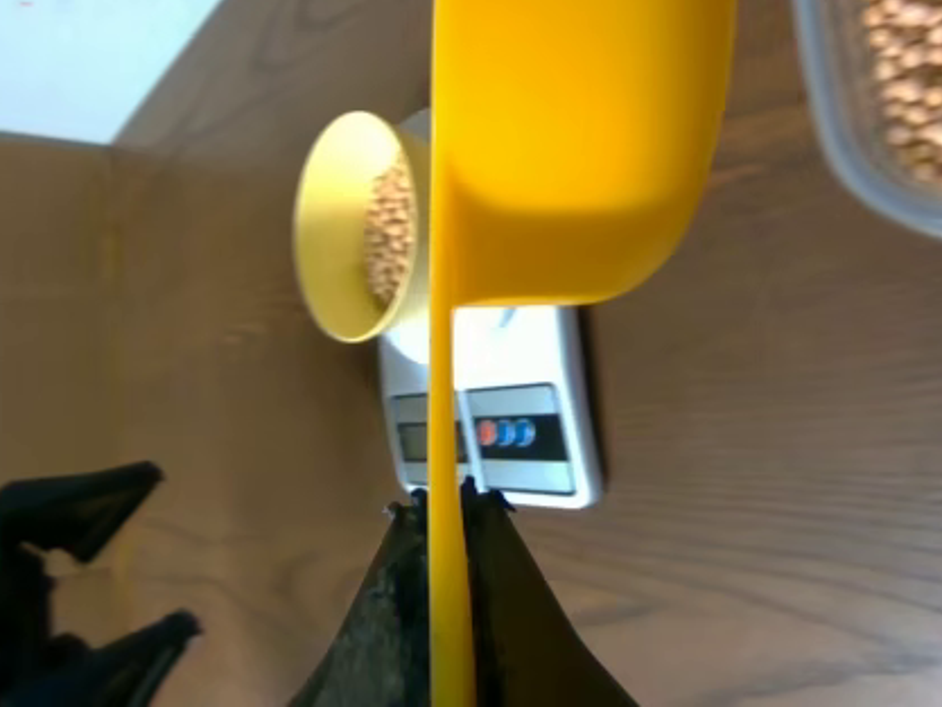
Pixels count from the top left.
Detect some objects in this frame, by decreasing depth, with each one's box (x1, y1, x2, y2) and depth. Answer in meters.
- yellow cup: [294, 111, 429, 343]; 0.417 m
- white kitchen scale: [377, 307, 601, 508]; 0.373 m

